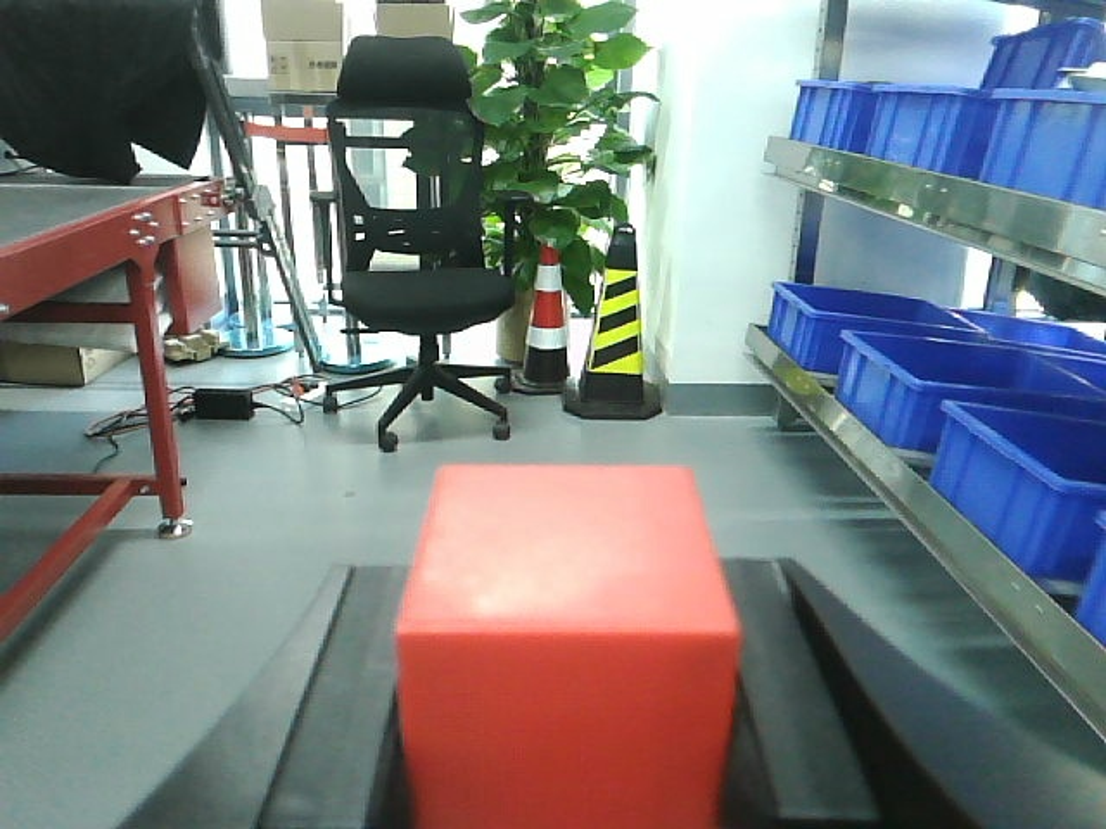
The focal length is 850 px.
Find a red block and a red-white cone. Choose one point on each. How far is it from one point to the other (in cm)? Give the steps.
Red block: at (571, 631), depth ≈ 7.7 cm
Red-white cone: at (543, 375), depth ≈ 302.9 cm
Offset across the image ≈ 6.5 cm
Depth offset = 302.9 − 7.7 = 295.2 cm
Distance = √(offset across the image² + depth offset²) = √(6.5² + 295.2²) = 295.3 cm
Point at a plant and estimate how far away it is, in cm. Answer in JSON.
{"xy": [546, 99], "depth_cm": 276.7}
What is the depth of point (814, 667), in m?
0.085
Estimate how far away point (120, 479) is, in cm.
203.0
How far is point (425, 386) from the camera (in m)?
2.732
